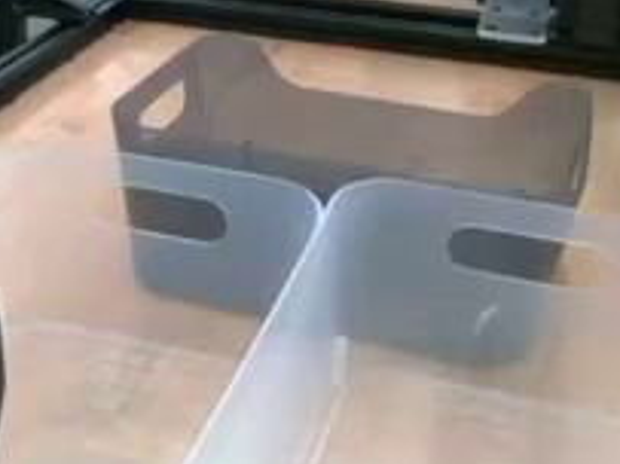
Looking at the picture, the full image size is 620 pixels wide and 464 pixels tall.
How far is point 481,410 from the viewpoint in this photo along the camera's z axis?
0.391m

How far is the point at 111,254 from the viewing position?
1.394 ft

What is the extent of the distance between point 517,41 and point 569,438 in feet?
1.357

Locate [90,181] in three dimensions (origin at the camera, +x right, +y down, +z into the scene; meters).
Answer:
(-0.092, -0.021, 0.408)

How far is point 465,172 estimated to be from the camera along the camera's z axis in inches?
19.54

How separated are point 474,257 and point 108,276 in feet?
0.519

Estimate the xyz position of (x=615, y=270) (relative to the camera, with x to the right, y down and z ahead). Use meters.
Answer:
(0.107, 0.013, 0.360)

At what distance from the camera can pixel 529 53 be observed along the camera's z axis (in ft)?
2.387

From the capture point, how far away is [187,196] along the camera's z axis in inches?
15.83

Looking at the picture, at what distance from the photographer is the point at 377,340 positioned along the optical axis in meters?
0.409

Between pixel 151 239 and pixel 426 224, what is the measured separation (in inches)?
4.68

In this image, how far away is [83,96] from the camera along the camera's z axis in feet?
2.127

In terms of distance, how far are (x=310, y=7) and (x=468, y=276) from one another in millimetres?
468

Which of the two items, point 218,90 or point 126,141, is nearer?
point 126,141

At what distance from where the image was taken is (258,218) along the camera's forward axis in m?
0.390

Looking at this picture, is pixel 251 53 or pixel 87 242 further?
pixel 251 53

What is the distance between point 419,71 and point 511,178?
0.794 feet

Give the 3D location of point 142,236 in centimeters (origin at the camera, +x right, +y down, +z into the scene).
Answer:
(-7.2, 0.2, 41.8)

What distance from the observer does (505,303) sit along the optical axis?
0.383 metres
